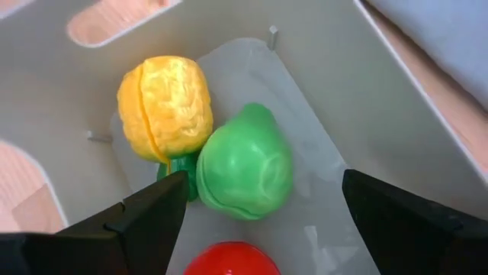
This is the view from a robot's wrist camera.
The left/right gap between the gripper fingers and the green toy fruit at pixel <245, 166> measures 1.0 centimetres left.
